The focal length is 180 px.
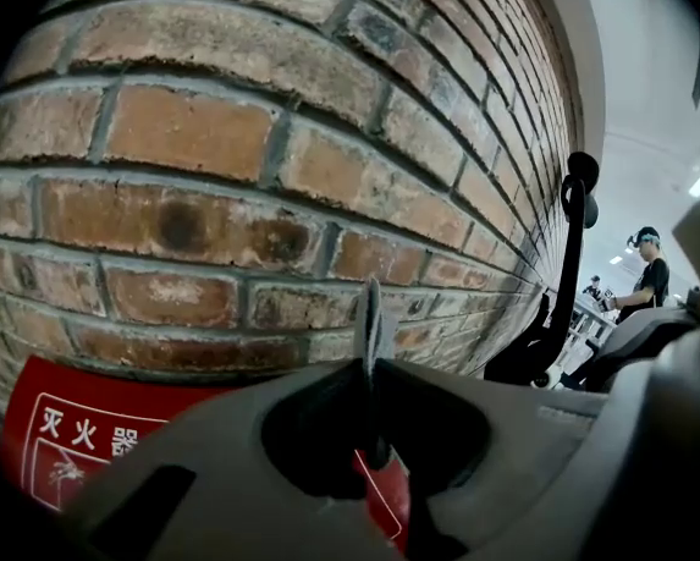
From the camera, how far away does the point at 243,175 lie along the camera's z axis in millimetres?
96

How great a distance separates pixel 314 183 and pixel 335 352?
184 mm

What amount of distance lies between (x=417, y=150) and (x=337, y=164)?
0.077 m

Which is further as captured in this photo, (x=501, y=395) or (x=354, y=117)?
(x=354, y=117)

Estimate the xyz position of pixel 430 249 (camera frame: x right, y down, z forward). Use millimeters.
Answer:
(95, -36, 204)

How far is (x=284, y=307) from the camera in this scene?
0.156 m

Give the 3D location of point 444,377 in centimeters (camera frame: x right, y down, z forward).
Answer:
(4.0, 4.2, 6.9)

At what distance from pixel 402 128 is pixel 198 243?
0.572 feet

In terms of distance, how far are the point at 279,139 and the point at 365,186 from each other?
2.78 inches

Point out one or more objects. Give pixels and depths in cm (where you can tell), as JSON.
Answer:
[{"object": "box", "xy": [72, 432]}, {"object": "cloth", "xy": [370, 329], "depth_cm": 9.9}]

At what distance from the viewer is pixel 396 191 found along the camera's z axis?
0.146 m

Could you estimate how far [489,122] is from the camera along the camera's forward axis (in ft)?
0.477

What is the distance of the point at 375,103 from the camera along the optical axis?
10.1 cm

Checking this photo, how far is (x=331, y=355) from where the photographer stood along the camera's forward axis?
21.7 cm

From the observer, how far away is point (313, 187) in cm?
11.8

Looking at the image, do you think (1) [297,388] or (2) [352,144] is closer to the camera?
(1) [297,388]

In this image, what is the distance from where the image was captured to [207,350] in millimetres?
142
